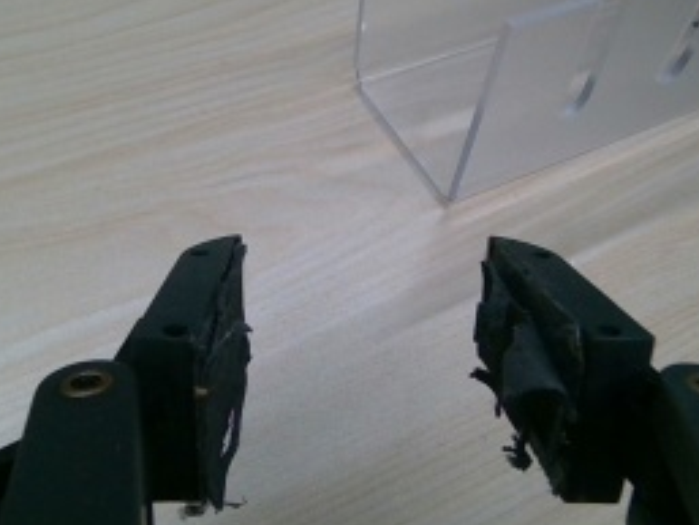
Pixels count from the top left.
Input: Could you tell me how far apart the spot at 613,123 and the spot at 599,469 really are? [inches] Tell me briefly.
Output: About 6.0 inches apart.
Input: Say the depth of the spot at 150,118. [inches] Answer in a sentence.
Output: I'd say 8.1 inches.
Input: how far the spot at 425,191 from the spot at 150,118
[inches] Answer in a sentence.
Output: It comes to 4.0 inches.
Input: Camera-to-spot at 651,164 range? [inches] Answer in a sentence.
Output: That's 8.3 inches.
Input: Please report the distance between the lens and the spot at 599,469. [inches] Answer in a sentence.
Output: It's roughly 3.1 inches from the lens.
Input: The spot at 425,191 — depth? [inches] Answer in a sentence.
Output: It's about 7.8 inches away.
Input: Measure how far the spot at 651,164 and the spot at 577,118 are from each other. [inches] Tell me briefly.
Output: roughly 1.7 inches
